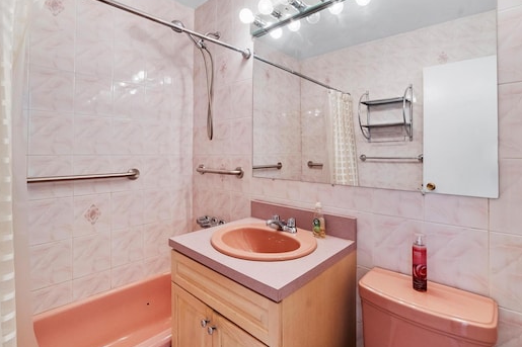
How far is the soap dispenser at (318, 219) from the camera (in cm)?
111.8
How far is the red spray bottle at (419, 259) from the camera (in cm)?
83.5
